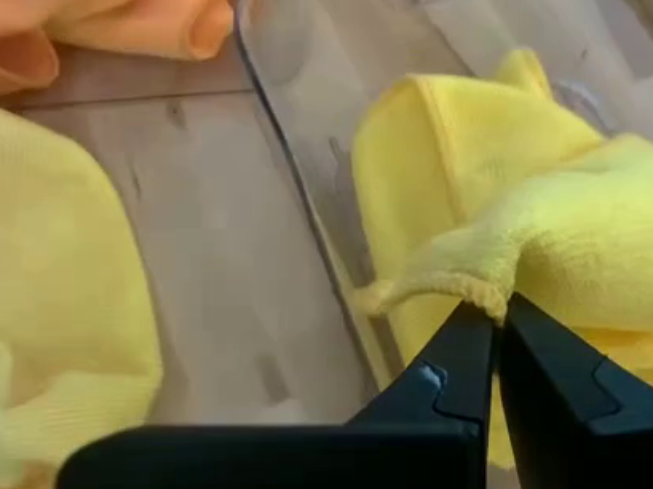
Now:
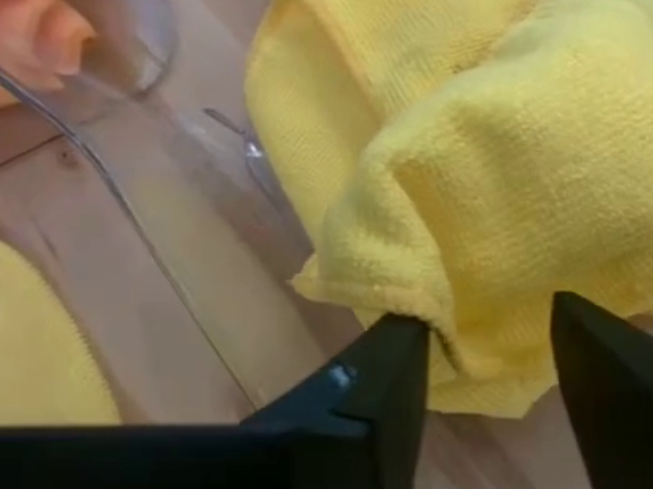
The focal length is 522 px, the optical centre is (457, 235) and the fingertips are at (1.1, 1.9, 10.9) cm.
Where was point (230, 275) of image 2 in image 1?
[296, 266]
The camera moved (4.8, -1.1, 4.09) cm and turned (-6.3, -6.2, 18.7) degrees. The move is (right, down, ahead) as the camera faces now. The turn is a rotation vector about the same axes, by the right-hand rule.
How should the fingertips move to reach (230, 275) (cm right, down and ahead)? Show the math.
Same point in image 1: (296, 266)
Lens distortion: small
Corrected for the turn = (296, 266) rotated by (6.3, 6.2, -18.7) degrees = (364, 249)
Disparity in x = 364 − 230 = 134 px
Pixels from centre = 364 − 457 = -93 px
Depth = (focal length × move right − pixels from centre × move ahead) ÷ disparity = (522 × 4.8 − (-93) × 4.09) ÷ 134 = (2505.6 − (-380.37)) ÷ 134 = 2885.97 ÷ 134 = 21.5 cm
Right of the camera = (x − centre x) × depth ÷ focal length = (230 − 457) × 21.5 ÷ 522 = -9.3 cm
Down from the camera = (y − centre y) × depth ÷ focal length = (275 − 235) × 21.5 ÷ 522 = 1.6 cm
From the fingertips = (right, down, depth) − fingertips = (-9.3, 1.6, 21.5) − (1.1, 1.9, 10.9) = (-10.4, -0.3, 10.6) cm
Between the fingers? no
